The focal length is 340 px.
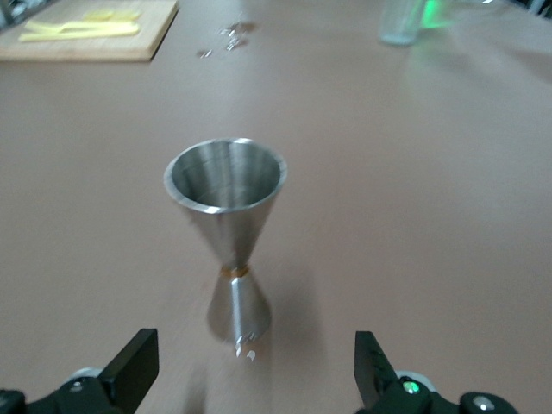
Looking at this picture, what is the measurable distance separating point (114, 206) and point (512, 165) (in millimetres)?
395

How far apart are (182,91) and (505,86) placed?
48.0cm

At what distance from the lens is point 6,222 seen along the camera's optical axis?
26.5 cm

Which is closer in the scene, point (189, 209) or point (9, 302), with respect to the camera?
point (189, 209)

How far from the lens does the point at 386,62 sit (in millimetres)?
562

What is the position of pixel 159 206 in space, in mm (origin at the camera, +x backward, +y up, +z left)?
(-285, 3, 102)

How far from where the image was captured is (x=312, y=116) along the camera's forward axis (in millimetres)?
411

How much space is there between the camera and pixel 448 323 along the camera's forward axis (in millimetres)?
214

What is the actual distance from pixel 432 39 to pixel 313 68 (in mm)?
317

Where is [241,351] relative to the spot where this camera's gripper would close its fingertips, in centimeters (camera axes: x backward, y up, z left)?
(-3.3, -2.1, 1.2)

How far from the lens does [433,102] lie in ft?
1.491

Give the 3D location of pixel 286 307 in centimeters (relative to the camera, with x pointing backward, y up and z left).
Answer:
(-22.0, -6.4, -0.5)

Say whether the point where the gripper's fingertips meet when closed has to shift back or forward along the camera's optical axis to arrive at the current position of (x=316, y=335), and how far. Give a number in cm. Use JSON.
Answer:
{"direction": "forward", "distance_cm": 4.2}

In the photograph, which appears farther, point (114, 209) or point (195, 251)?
point (114, 209)

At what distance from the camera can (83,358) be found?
19.1cm

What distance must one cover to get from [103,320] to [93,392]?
12.1cm

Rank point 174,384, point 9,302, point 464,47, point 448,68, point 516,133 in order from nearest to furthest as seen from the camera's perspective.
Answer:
point 174,384
point 9,302
point 516,133
point 448,68
point 464,47

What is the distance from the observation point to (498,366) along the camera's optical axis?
0.642ft

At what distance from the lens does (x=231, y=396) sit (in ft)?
0.589

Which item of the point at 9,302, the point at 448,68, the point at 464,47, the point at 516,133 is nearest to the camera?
the point at 9,302

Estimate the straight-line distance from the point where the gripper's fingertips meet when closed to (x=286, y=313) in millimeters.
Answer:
55

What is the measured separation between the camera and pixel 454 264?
0.820 feet

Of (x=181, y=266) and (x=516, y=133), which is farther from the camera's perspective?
(x=516, y=133)

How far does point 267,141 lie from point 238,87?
0.145m

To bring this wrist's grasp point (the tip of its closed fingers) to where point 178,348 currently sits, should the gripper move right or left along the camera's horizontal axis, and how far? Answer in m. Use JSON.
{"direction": "left", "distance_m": 0.049}

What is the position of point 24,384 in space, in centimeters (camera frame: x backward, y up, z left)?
(-18.0, -9.4, 13.8)

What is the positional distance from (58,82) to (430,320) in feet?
1.751
